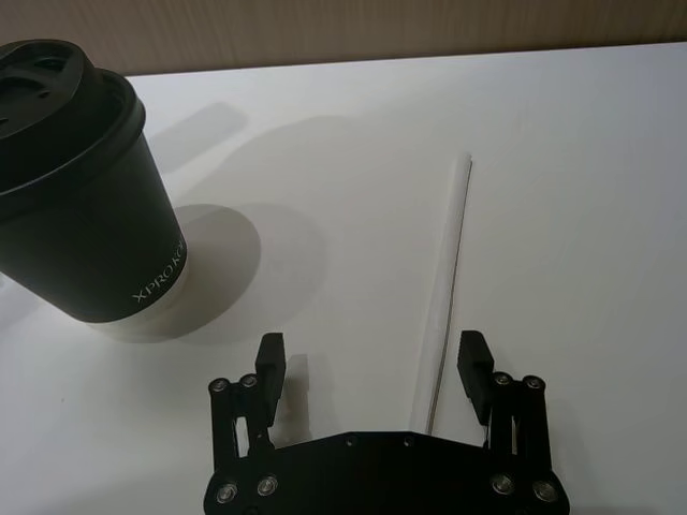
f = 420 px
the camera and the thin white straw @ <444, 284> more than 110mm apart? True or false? true
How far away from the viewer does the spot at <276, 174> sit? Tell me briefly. About 269mm.
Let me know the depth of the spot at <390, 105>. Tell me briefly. Maybe 308mm.
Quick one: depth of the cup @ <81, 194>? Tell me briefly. Roughly 139mm.
